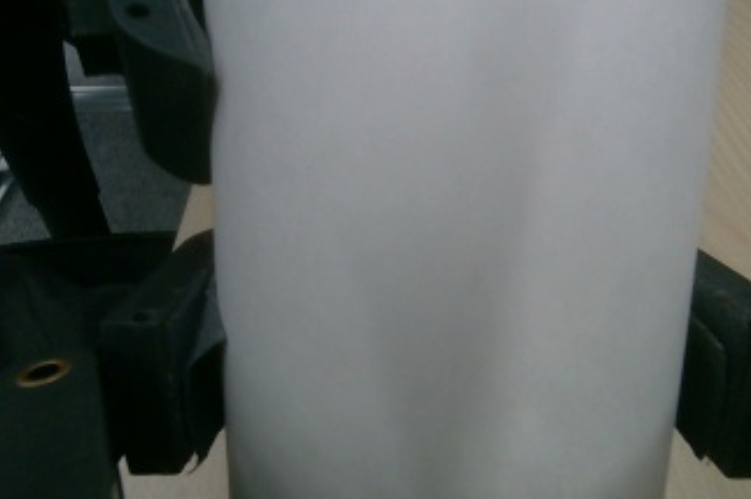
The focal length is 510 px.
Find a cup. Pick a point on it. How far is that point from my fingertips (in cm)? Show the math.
Where the fingertips would meet: at (421, 248), depth ~ 11.2 cm
Cup: at (458, 220), depth ~ 5.4 cm
Forward = object depth - fingertip depth = 5.4 - 11.2 = -5.8 cm
Right of the fingertips ~ -0.1 cm
Down from the fingertips ~ -0.6 cm
Distance = sqrt(forward**2 + right**2 + down**2) = sqrt((-5.8)**2 + (-0.1)**2 + (-0.6)**2) = 5.8 cm
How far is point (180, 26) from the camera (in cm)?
8.0
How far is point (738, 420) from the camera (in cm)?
6.6
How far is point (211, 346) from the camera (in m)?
0.067
